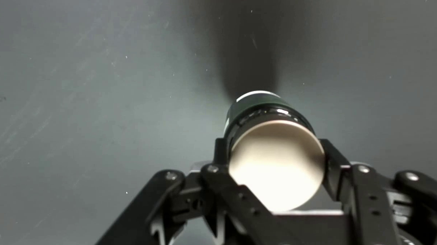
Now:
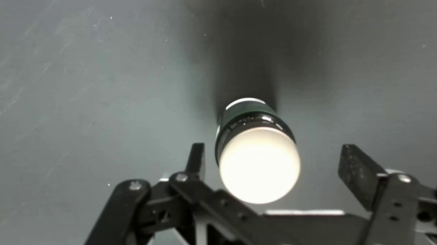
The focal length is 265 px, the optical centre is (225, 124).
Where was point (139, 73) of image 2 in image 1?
[151, 101]
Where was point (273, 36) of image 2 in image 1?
[264, 70]
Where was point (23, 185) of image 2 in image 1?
[53, 194]
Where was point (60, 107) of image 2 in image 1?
[84, 130]
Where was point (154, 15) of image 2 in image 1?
[163, 54]
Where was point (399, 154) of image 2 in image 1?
[371, 164]
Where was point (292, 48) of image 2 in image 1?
[280, 79]
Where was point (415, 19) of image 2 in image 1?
[384, 55]
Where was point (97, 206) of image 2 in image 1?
[117, 210]
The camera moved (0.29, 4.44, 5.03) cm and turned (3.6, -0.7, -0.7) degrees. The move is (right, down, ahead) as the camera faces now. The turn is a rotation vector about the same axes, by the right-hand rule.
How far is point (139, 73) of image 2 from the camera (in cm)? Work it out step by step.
In image 1: (151, 101)
Lens distortion: small
Without the rotation = (151, 101) rotated by (-3.6, 0.7, 0.7) degrees = (155, 117)
Parallax in y = 117 - 73 = 44 px
Pixels from centre = 117 - 124 = -7 px
Depth = (focal length × move down - pixels from centre × move ahead) / parallax = (265 × 4.44 - (-7) × 5.03) / 44 = (1176.6 - (-35.21)) / 44 = 1211.81 / 44 = 27.5 cm
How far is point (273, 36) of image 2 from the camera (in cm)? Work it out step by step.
In image 1: (264, 70)
Lens distortion: small
Without the rotation = (264, 70) rotated by (-3.6, 0.7, 0.7) degrees = (267, 88)
Parallax in y = 88 - 36 = 52 px
Pixels from centre = 88 - 124 = -36 px
Depth = (focal length × move down - pixels from centre × move ahead) / parallax = (265 × 4.44 - (-36) × 5.03) / 52 = (1176.6 - (-181.08)) / 52 = 1357.68 / 52 = 26.1 cm
